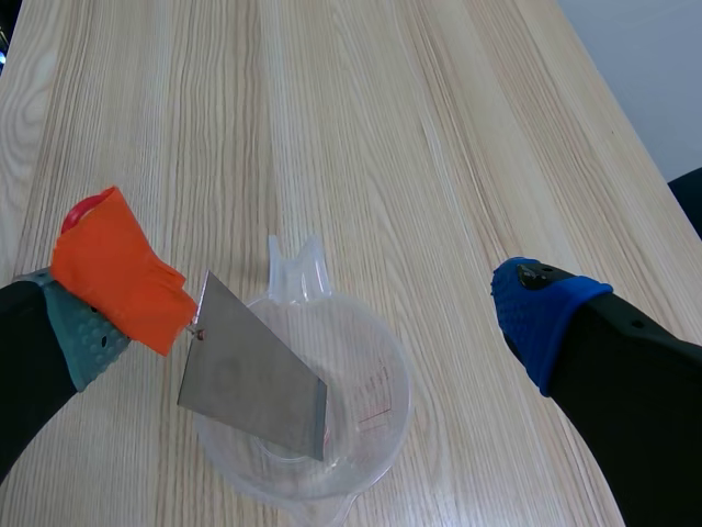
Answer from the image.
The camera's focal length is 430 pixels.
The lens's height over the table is 27.1 centimetres.
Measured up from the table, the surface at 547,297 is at 19.6 centimetres.
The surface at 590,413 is 19.5 centimetres above the table.
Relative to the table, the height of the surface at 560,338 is 19.5 centimetres.
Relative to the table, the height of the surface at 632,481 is 20.0 centimetres.
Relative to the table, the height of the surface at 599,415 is 19.7 centimetres.
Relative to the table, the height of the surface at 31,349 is 18.2 centimetres.
